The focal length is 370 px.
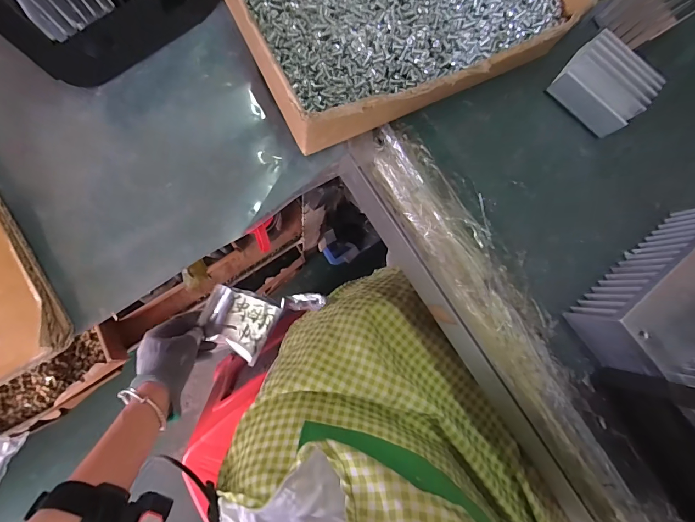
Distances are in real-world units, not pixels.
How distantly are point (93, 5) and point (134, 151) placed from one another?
0.079 m

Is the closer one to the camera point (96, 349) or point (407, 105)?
point (407, 105)

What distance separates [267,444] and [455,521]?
0.167m

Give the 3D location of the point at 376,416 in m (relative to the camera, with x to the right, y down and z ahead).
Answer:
(0.027, 0.148, 0.349)

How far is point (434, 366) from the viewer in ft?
1.272

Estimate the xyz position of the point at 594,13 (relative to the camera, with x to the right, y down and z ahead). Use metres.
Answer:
(0.183, -0.183, 0.271)

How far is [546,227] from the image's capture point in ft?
0.878

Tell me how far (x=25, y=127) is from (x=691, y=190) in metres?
0.474

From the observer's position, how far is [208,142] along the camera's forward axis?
24.7 centimetres

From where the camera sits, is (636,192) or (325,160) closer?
(325,160)

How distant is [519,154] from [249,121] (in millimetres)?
194

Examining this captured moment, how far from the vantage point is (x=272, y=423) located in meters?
0.328

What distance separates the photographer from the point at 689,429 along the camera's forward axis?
204 millimetres

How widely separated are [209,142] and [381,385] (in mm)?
248

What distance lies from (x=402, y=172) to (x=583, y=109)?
14.0cm

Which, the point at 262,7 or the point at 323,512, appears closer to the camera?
the point at 262,7

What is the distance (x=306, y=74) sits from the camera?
0.221 meters

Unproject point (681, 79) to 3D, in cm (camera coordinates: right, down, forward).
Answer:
(26.7, -14.5, 29.4)

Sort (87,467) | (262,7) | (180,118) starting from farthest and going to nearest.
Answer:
1. (87,467)
2. (180,118)
3. (262,7)

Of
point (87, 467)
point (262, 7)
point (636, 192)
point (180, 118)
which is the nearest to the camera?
point (262, 7)

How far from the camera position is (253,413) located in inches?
13.78

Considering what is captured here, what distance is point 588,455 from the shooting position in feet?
0.819

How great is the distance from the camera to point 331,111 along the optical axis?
0.197 m
